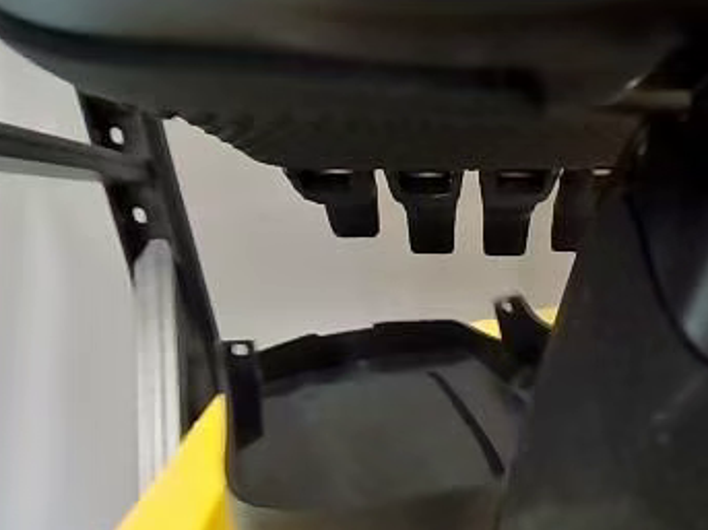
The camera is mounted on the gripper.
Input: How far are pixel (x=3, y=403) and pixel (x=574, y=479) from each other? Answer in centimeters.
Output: ~86.7 centimeters
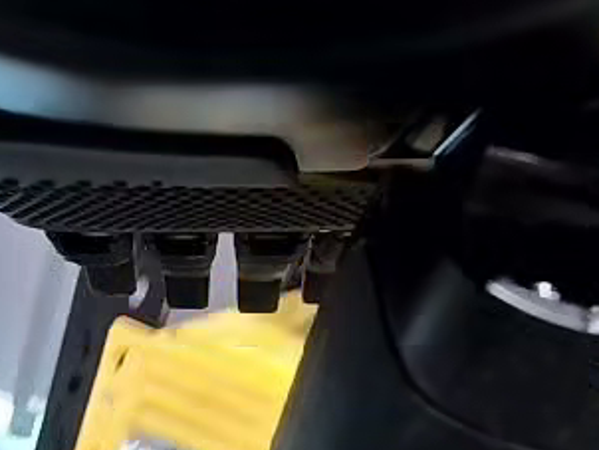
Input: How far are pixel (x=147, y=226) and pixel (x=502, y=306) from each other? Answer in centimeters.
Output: ~5.5 centimeters
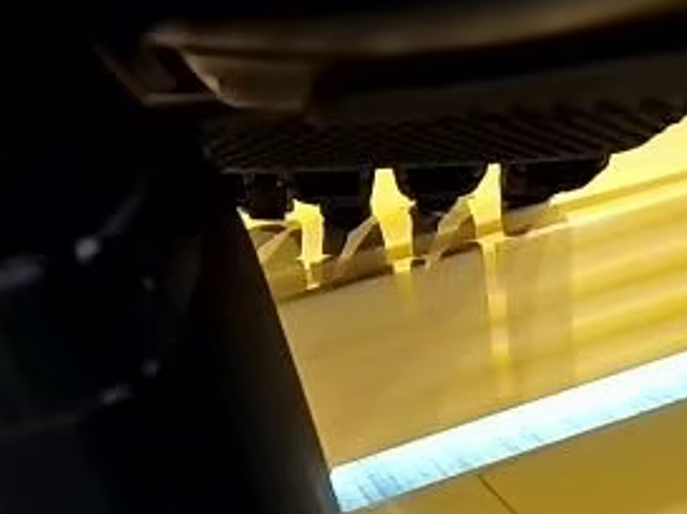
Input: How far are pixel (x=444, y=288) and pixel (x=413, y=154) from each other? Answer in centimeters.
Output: ~11.4 centimeters
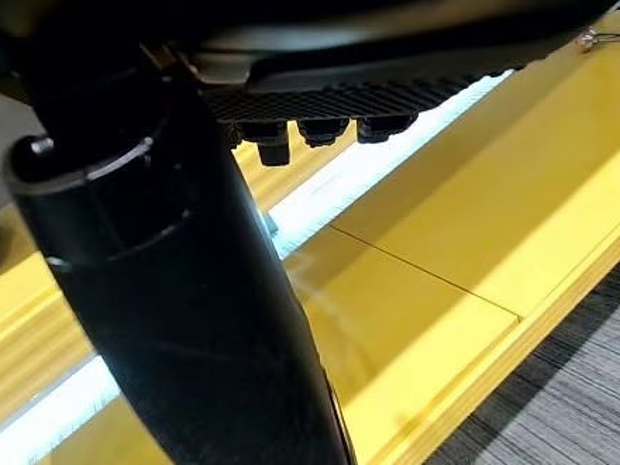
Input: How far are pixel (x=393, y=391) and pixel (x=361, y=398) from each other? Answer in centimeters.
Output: ~4.1 centimeters
